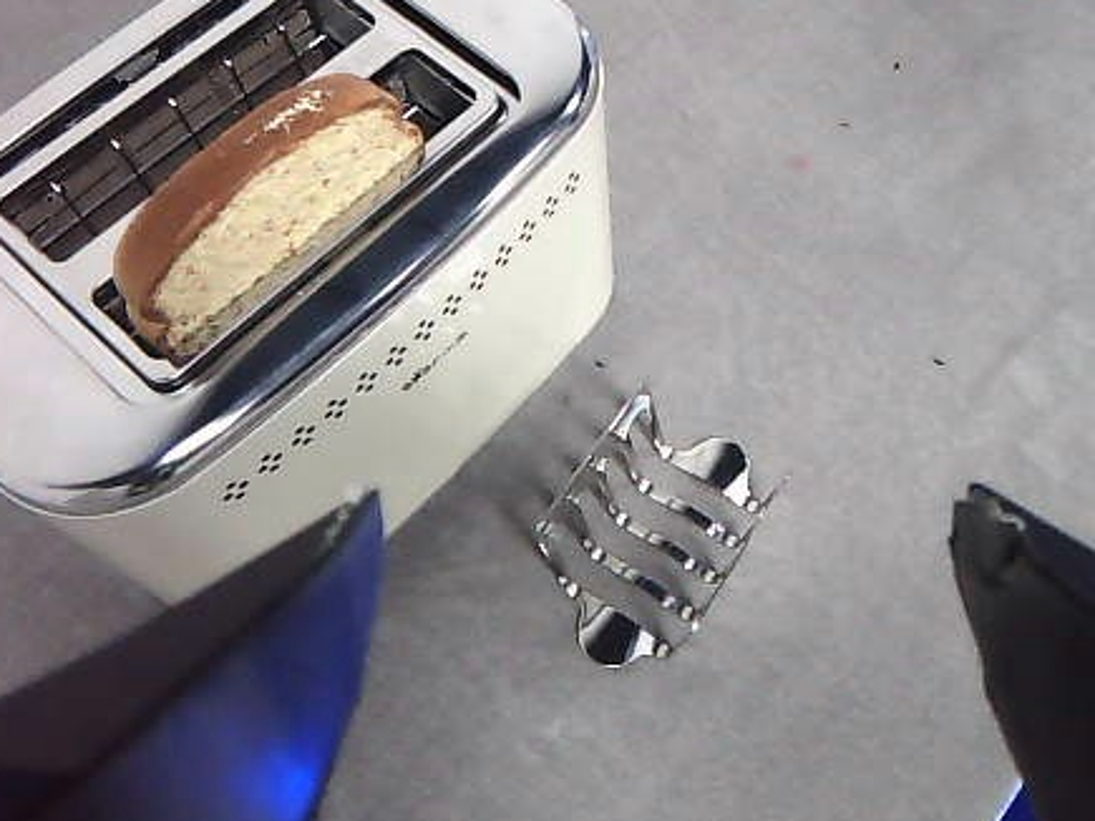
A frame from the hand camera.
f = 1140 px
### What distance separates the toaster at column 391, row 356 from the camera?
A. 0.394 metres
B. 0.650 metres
A

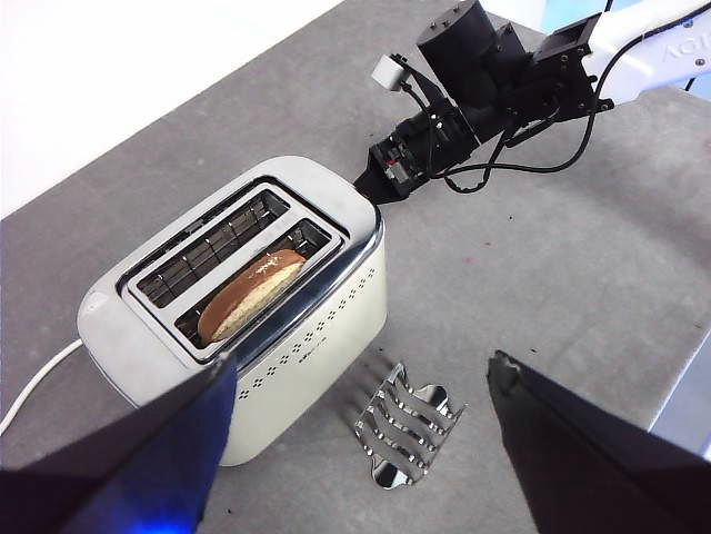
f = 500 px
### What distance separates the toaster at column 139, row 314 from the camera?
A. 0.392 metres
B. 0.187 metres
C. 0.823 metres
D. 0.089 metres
A

